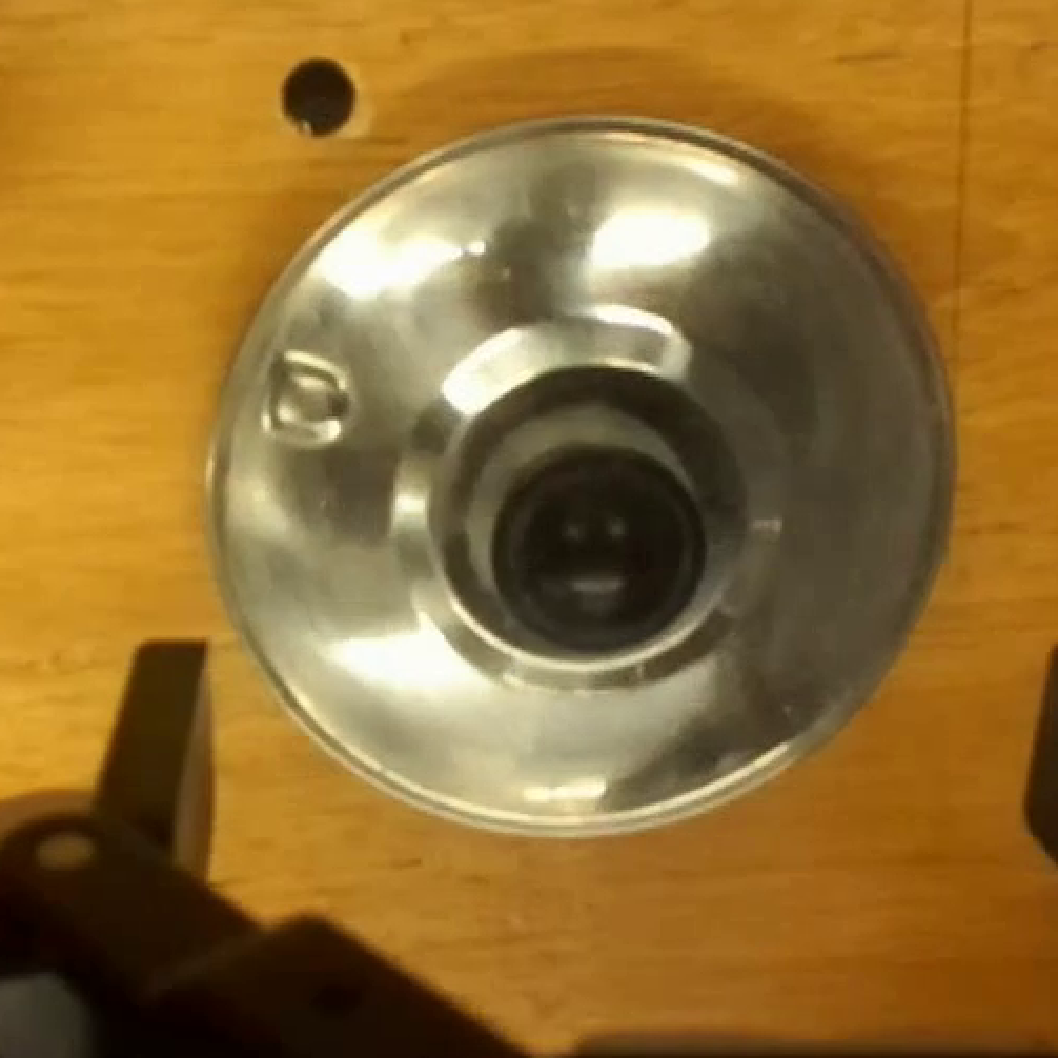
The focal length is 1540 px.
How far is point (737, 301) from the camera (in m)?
0.182
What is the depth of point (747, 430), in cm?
18.4
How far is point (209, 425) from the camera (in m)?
0.200
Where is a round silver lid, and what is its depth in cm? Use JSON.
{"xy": [581, 440], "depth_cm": 17.8}
